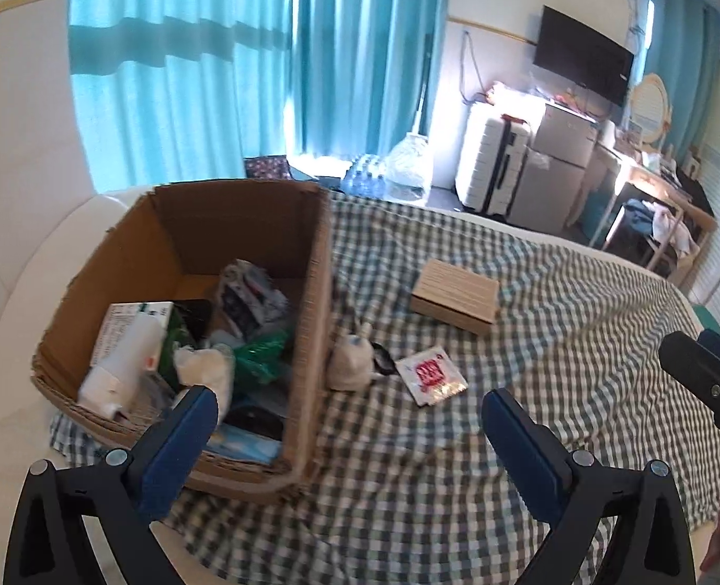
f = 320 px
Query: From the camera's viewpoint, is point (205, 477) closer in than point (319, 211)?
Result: yes
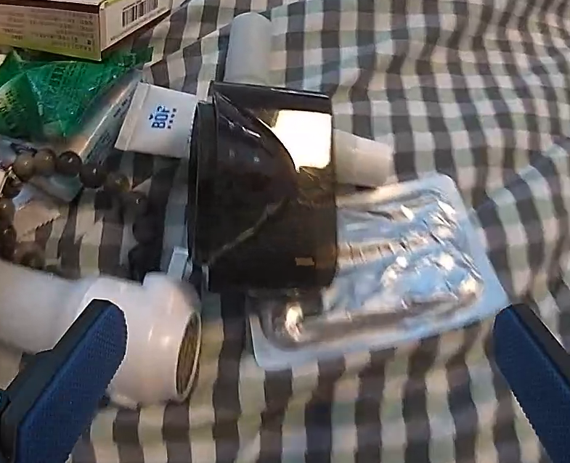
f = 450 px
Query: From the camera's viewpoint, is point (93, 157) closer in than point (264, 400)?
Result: no
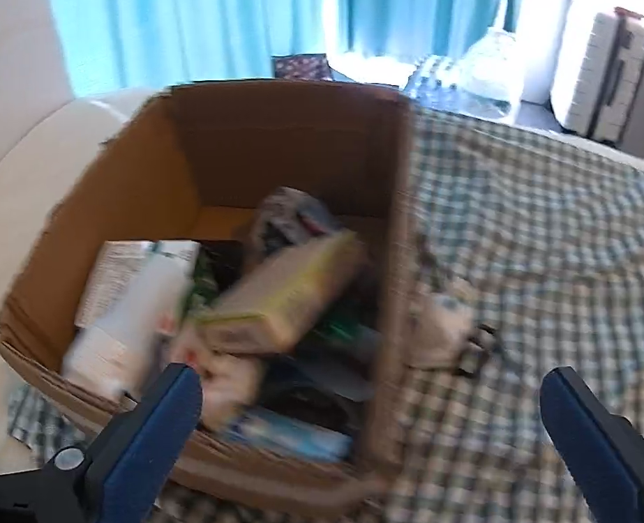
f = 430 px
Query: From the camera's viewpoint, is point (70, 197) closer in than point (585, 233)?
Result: yes
